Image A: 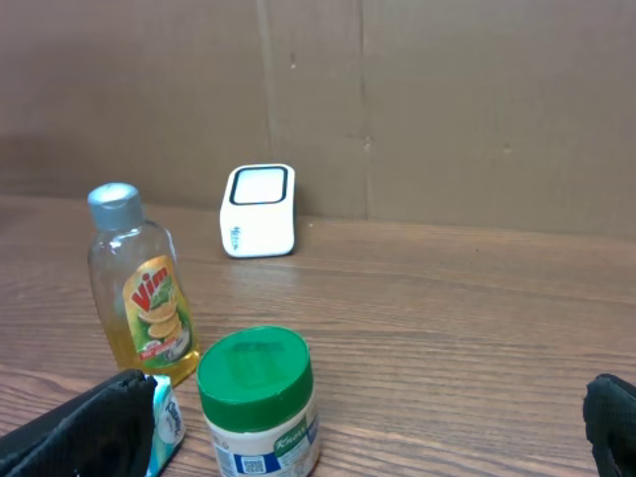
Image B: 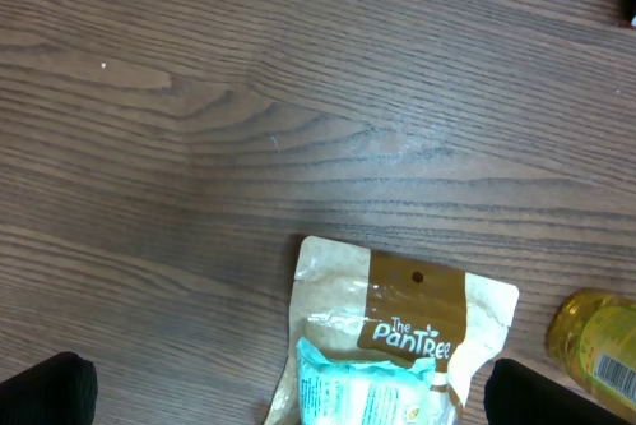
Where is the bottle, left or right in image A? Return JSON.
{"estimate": "left"}
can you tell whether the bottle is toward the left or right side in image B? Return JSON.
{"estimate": "right"}
